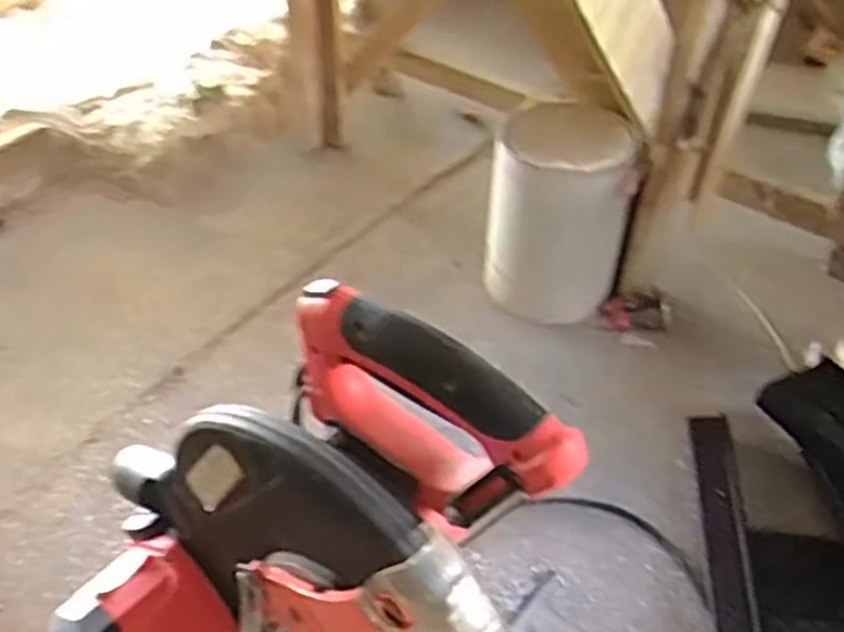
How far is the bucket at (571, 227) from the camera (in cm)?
111.0
